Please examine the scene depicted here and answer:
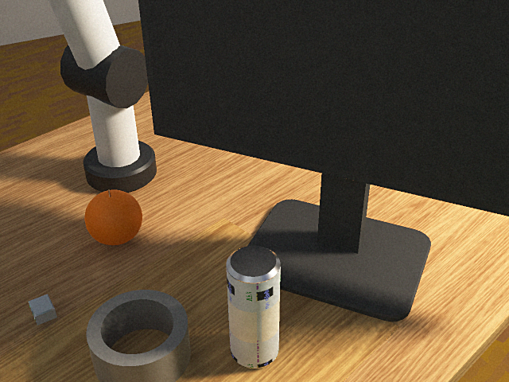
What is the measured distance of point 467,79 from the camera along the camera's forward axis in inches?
24.09

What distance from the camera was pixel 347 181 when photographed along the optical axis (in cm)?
74.9

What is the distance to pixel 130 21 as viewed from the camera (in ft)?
12.31

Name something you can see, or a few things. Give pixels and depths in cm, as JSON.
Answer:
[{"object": "monitor", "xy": [343, 121], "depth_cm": 69.5}, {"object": "can", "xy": [254, 305], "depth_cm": 61.2}]

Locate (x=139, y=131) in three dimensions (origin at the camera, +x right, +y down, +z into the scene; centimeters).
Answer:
(-19.7, -10.2, 107.9)

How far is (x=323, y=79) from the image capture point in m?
0.68

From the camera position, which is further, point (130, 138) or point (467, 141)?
point (130, 138)

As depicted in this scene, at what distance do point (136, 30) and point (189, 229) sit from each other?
118.47 inches

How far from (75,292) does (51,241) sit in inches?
4.36

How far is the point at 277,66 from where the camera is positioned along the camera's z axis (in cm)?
69.0

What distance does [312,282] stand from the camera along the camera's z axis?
0.76 metres

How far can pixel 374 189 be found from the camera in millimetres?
935

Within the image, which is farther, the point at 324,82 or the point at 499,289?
the point at 499,289

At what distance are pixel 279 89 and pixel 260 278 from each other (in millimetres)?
226

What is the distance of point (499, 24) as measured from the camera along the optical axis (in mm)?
572

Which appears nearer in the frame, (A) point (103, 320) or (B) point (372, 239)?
(A) point (103, 320)

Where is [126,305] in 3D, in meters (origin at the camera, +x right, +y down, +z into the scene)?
(-0.140, 0.125, 0.691)

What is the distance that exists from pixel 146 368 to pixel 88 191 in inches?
15.23
